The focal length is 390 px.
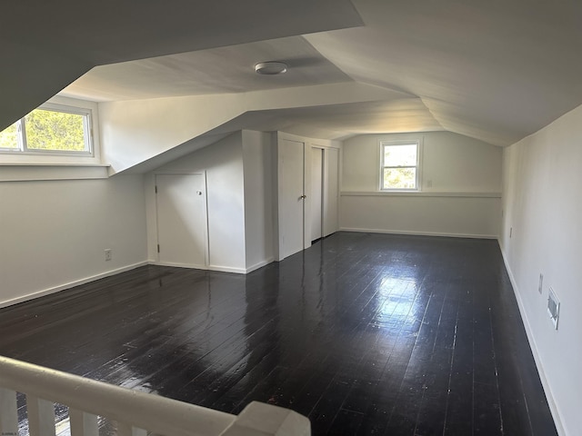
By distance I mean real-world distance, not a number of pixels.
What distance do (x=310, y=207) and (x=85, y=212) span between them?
3.52 m

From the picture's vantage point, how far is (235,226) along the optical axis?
5.15 meters

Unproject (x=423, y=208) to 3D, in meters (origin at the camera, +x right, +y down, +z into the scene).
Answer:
(2.65, -0.19, 7.86)

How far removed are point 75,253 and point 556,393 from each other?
4687 mm

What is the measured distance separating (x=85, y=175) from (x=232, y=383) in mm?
3354

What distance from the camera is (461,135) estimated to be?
24.7ft

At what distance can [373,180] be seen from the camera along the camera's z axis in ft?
27.1

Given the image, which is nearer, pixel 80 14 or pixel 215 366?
pixel 80 14

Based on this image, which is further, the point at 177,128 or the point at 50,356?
the point at 177,128

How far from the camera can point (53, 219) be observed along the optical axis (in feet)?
14.1

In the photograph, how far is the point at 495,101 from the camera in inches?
90.0

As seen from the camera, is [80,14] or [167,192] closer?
[80,14]

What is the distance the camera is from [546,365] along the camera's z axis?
244 cm

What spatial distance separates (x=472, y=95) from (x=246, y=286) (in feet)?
10.4

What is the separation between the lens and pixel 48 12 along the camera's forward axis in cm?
145

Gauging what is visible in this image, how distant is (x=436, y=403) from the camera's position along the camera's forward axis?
2266 mm

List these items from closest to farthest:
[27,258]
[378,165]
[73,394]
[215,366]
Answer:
[73,394], [215,366], [27,258], [378,165]

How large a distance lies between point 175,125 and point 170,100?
0.30m

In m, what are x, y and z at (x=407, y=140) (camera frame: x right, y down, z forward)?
(2.35, -1.57, 7.90)

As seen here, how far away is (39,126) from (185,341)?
2926 mm

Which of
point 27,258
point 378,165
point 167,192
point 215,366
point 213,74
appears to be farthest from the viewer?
point 378,165

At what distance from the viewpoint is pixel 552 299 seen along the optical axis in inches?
92.4

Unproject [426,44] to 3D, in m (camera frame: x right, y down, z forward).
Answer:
(0.54, -0.69, 1.55)
